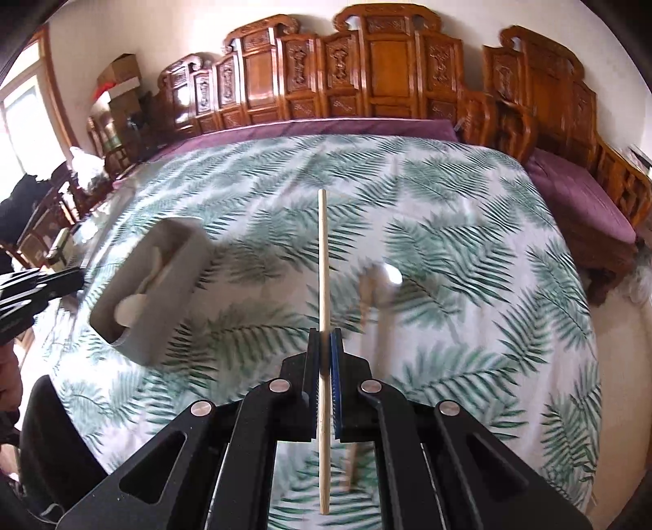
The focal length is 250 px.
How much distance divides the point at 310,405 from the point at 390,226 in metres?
0.289

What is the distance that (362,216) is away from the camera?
34.9 cm

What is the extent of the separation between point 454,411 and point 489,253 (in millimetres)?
280

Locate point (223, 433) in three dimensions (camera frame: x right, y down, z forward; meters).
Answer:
(-0.033, 0.051, 0.065)

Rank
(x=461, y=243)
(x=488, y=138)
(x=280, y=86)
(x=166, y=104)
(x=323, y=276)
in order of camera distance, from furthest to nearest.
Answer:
(x=166, y=104)
(x=280, y=86)
(x=488, y=138)
(x=461, y=243)
(x=323, y=276)

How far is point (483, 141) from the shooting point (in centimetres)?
52.6

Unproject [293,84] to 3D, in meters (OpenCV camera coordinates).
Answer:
(-0.166, -1.010, 1.039)

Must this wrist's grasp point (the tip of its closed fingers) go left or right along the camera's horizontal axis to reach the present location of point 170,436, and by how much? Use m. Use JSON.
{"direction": "left", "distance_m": 0.046}

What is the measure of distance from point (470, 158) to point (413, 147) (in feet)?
0.447

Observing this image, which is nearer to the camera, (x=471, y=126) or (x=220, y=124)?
(x=471, y=126)

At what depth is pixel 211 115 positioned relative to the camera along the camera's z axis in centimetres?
128.1

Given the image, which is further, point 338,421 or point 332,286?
point 332,286

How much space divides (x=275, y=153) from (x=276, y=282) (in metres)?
0.407

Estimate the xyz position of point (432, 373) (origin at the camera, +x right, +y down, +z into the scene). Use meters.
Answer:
(0.096, 0.088, 0.199)

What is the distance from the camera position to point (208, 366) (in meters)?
0.230

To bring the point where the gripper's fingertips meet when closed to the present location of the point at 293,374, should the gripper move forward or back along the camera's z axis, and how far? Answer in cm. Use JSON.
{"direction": "back", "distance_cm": 4.1}

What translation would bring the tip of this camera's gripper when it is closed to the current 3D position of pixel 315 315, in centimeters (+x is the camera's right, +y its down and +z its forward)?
(-1.1, 0.5, 12.7)

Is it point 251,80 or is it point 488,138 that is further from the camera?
point 251,80

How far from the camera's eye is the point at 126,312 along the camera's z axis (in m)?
0.262

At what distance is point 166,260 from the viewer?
0.348 m

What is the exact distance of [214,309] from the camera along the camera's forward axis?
277 mm

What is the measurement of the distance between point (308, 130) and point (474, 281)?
993mm

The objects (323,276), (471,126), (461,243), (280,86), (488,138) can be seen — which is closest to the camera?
(323,276)

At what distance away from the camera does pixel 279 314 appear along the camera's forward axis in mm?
262

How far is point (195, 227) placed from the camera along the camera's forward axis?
32.7 centimetres

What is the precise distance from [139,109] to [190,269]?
212.3 cm

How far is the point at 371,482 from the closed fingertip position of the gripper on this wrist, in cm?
13.3
